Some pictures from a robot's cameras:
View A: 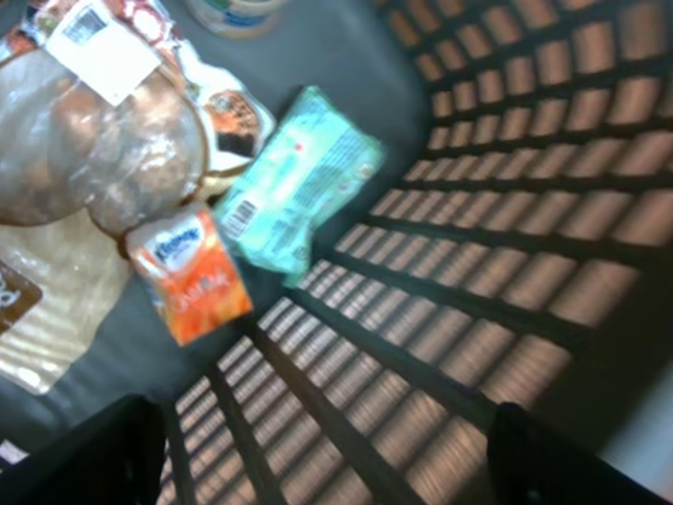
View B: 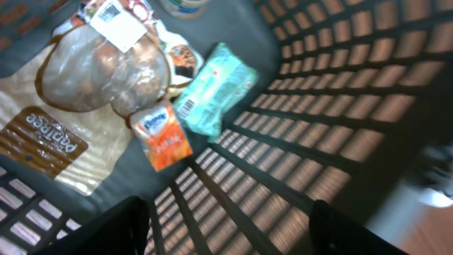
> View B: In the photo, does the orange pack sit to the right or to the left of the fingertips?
Left
